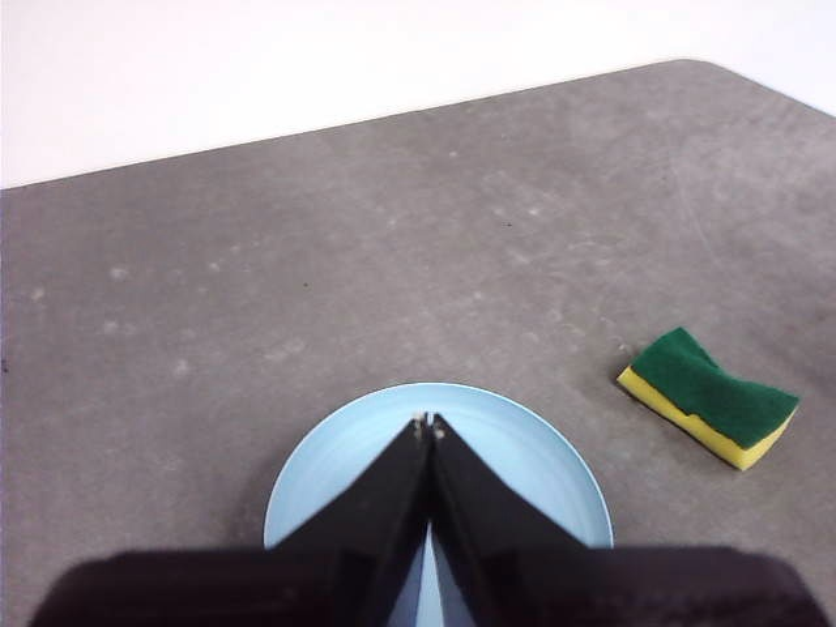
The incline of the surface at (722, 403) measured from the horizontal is 33 degrees.
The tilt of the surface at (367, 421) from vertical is 47 degrees.
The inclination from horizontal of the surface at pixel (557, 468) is 30 degrees.
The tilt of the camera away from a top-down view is 48 degrees.
